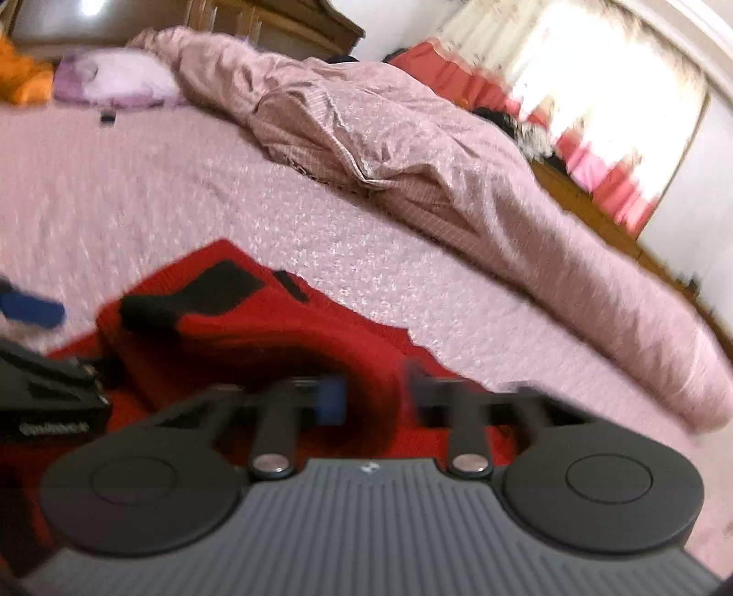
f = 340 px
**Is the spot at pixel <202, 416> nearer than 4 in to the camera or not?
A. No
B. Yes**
B

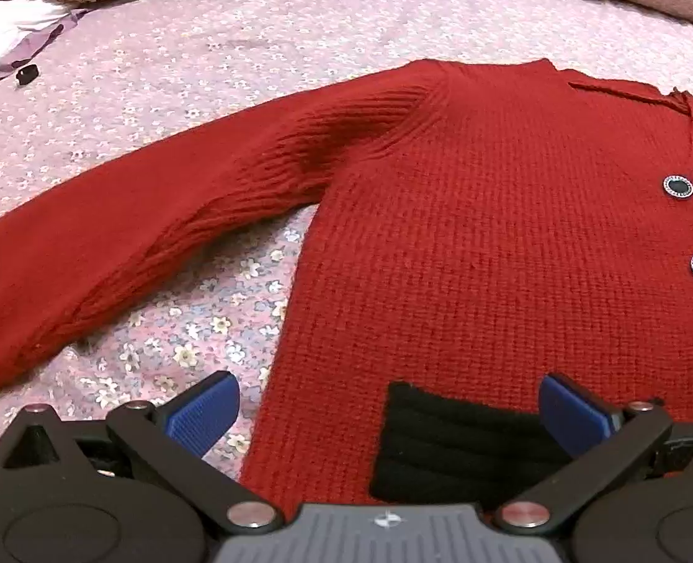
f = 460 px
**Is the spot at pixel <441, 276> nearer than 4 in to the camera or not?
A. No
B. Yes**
A

